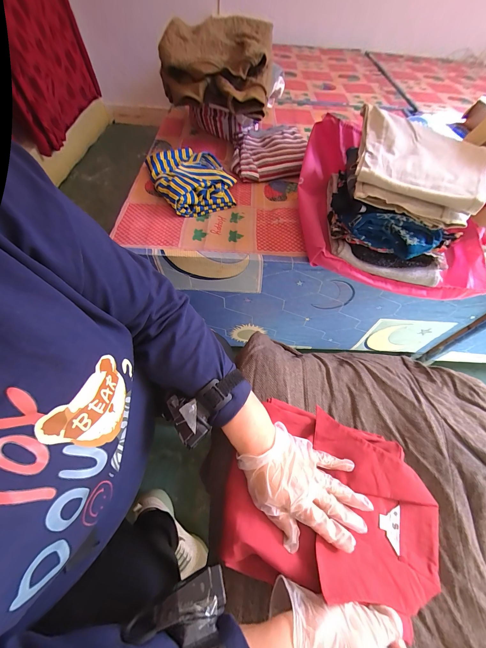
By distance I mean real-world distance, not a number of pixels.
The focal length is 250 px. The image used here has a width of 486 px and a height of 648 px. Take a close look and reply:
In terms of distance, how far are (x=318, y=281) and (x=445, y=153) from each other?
323 mm

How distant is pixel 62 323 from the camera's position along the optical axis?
0.682ft

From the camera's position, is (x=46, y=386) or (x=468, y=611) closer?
(x=46, y=386)

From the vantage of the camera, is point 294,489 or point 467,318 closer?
point 294,489

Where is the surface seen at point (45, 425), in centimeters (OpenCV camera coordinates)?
(-16.1, 8.2, 20.1)

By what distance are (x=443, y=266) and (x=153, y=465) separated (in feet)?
2.96

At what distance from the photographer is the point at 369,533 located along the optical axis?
1.103 feet

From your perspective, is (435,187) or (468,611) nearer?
(468,611)

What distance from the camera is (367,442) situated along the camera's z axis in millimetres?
378

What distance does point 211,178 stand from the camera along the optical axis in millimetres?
616

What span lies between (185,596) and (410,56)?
210.6 centimetres

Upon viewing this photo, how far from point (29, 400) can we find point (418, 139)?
0.71m

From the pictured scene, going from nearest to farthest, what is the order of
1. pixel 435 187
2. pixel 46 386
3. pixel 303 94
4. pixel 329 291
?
pixel 46 386 < pixel 435 187 < pixel 329 291 < pixel 303 94

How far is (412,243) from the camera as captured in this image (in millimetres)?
435

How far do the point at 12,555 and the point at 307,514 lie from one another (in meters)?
0.29

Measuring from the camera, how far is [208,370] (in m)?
0.33

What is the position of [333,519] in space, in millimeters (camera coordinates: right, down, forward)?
(118, 255, 322)

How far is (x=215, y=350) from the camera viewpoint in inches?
13.74

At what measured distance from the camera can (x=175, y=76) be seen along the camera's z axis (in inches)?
24.65

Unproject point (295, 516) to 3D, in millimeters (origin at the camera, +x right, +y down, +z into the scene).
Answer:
(65, 241, 310)

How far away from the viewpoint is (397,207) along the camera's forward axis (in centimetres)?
42.4

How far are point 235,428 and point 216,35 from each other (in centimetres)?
95.4

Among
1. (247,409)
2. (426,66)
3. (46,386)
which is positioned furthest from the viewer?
(426,66)
